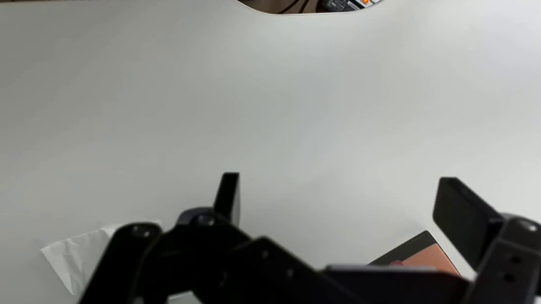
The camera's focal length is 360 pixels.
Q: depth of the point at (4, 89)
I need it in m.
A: 0.541 m
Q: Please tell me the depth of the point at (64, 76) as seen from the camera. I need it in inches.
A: 21.0 in
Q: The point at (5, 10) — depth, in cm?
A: 50.8 cm
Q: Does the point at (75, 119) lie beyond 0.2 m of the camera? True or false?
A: true
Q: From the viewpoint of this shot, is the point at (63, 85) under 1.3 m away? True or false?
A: true
